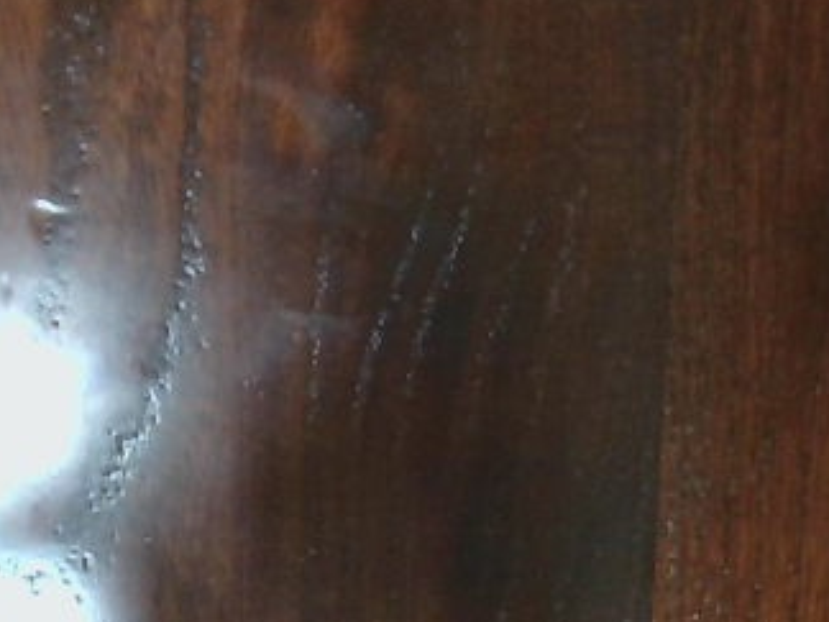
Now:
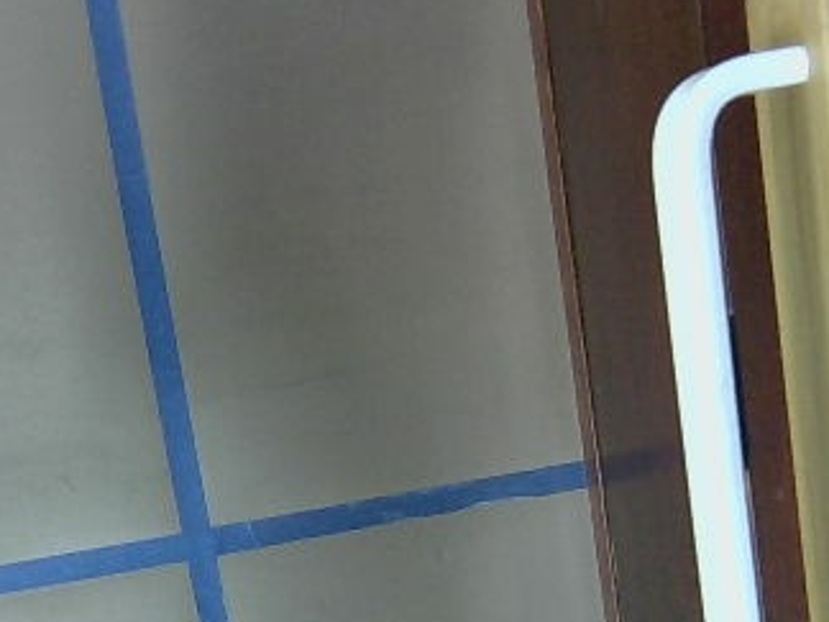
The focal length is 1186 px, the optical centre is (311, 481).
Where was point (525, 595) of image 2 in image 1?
hidden
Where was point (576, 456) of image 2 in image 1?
hidden
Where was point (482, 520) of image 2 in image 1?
hidden
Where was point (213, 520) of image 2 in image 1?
out of view
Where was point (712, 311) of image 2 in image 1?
out of view
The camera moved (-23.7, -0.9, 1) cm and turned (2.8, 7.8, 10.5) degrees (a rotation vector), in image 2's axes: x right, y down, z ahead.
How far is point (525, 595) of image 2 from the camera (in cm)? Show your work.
Match in image 1: hidden, so can't triangulate
Estimated depth ≈ 43.1 cm
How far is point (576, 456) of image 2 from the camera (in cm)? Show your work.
Match in image 1: hidden, so can't triangulate
Estimated depth ≈ 42.6 cm
